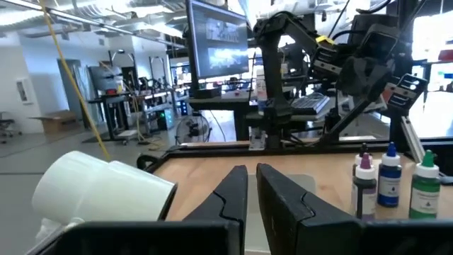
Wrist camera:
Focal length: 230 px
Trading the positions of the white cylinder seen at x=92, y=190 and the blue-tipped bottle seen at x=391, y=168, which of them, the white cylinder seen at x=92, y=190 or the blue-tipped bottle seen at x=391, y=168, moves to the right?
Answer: the white cylinder
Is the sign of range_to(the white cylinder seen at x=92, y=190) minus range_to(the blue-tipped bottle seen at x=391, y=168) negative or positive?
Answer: negative
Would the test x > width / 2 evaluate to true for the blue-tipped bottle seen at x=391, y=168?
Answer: yes
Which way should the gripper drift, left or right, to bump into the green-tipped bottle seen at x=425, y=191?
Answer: right
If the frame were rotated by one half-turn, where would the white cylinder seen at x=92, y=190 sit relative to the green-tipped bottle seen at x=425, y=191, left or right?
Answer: right
